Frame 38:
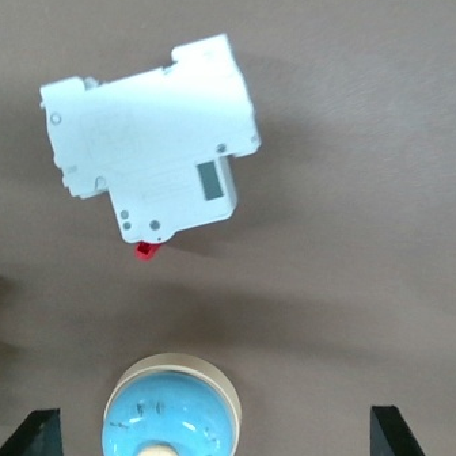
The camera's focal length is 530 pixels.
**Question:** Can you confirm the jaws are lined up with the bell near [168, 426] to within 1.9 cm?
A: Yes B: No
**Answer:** B: No

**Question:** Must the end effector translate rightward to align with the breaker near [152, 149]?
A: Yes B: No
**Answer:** B: No

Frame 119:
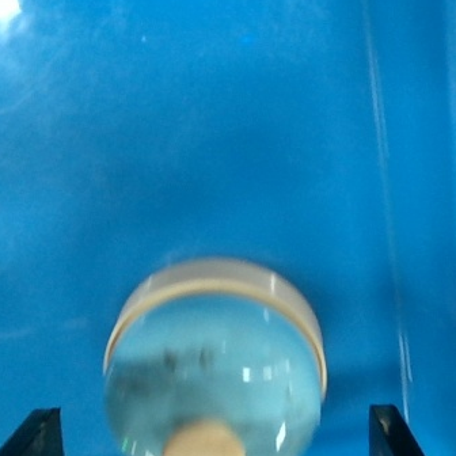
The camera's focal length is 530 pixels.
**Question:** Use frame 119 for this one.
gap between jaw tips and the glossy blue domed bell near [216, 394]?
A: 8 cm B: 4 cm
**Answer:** B: 4 cm

